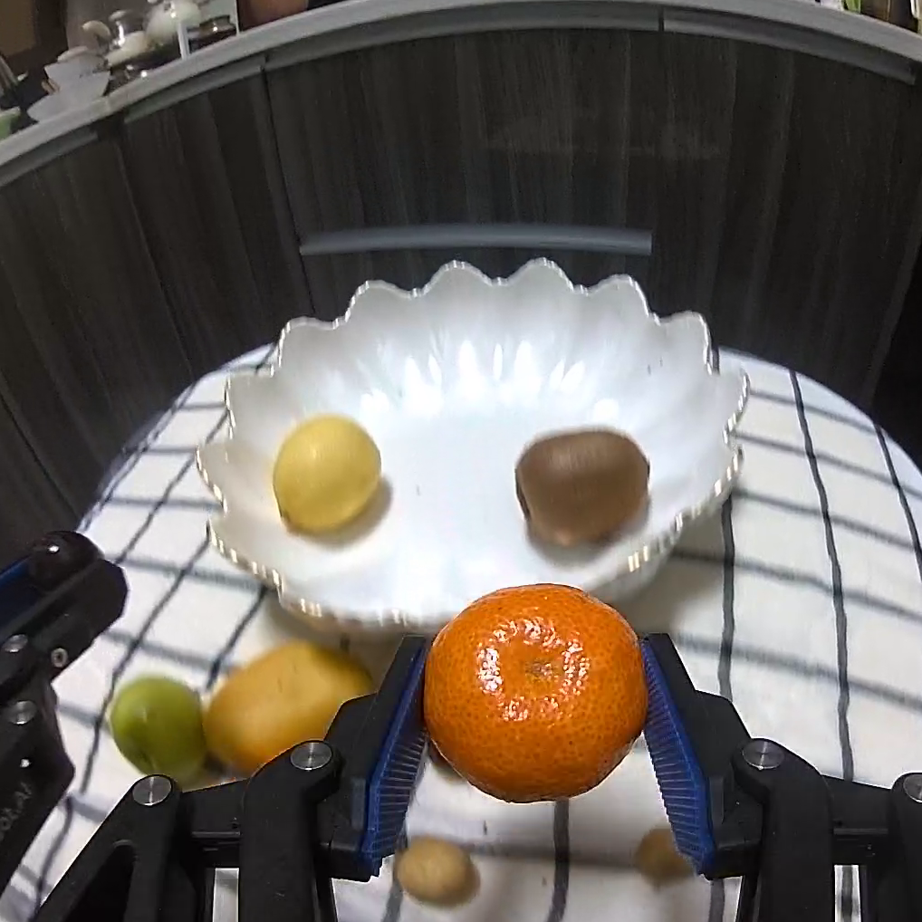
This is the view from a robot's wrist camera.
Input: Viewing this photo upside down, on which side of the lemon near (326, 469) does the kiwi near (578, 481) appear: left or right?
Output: left
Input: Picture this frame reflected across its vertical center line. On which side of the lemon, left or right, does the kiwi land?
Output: left
